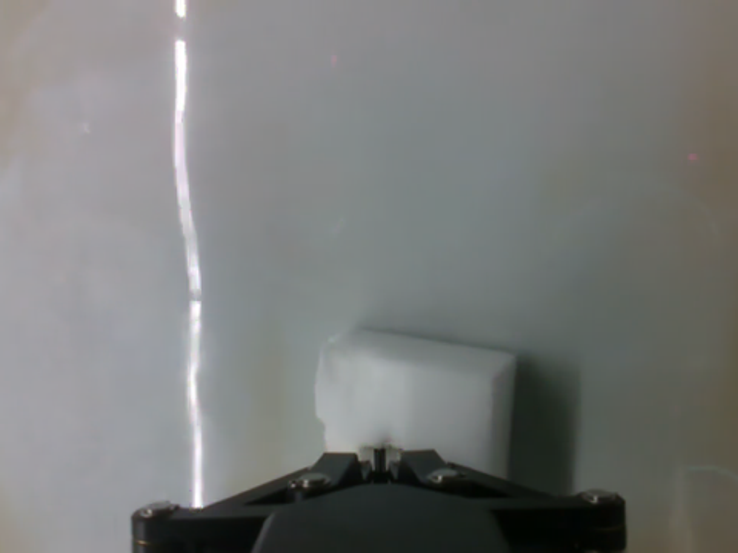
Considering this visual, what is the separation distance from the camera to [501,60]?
24.0cm

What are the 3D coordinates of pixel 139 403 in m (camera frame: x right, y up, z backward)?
(-0.103, -0.057, -0.317)

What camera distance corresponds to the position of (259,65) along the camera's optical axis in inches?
10.68

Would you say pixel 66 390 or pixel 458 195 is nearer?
pixel 458 195

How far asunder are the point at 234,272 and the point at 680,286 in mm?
171

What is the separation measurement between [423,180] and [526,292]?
0.06 m

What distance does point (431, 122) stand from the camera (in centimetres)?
25.1

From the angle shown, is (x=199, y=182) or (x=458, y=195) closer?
(x=458, y=195)

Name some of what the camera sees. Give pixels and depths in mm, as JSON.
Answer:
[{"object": "sponge", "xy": [414, 403], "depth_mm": 235}, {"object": "pale marble-look tabletop", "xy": [540, 183], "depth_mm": 242}]

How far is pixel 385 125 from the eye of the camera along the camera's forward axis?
0.26m

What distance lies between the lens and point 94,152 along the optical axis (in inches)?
11.95

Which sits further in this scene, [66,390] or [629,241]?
[66,390]

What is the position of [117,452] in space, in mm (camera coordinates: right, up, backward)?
(-115, -81, -325)

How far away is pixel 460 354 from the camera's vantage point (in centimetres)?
24.7

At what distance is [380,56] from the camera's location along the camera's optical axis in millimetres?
254

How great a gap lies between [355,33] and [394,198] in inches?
2.46

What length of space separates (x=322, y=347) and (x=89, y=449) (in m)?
0.14

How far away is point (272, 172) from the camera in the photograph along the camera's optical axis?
0.28m
